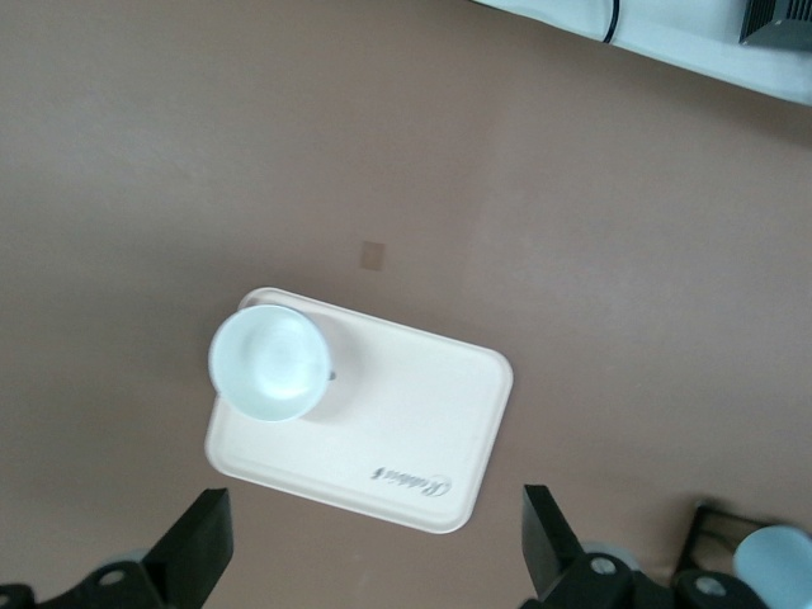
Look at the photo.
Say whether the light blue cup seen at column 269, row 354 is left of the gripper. Yes
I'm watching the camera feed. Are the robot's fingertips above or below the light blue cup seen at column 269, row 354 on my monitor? Below
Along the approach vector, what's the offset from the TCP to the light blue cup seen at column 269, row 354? About 0.364 metres
